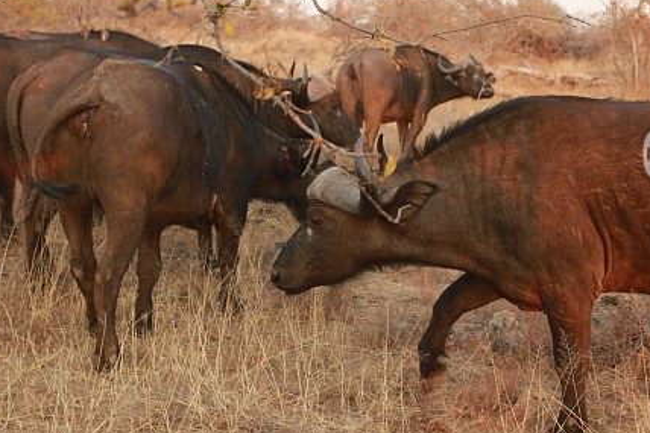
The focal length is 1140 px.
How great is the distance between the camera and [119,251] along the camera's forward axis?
6.02 metres

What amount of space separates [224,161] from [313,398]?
198 centimetres

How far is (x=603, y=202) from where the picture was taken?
17.0ft

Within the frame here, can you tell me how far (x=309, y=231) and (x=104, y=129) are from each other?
1.21 meters

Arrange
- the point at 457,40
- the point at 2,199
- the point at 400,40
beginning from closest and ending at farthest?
1. the point at 400,40
2. the point at 2,199
3. the point at 457,40

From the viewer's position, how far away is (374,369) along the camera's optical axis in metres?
5.99

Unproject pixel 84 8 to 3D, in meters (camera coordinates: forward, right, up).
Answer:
(16.17, -3.40, 2.94)

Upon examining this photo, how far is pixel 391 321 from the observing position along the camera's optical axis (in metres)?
7.15

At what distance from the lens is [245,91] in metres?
7.65

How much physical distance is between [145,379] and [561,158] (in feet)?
7.52

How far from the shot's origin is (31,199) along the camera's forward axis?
7.95m

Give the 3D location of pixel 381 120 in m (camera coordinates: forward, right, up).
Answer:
(15.15, 0.76, 1.27)

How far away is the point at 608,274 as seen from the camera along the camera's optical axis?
17.6 feet

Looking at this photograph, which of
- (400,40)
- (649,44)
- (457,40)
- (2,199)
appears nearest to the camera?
(400,40)

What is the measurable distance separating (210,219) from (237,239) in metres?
0.23

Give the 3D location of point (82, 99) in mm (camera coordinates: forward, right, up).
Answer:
(5970, -1257, 609)

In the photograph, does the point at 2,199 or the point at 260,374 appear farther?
the point at 2,199

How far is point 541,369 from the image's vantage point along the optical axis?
240 inches

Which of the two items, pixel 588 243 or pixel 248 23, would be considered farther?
pixel 248 23

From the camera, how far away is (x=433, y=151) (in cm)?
564

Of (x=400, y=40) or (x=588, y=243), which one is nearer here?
(x=400, y=40)

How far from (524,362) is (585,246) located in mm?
1354

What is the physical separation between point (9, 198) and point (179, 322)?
3.47 meters
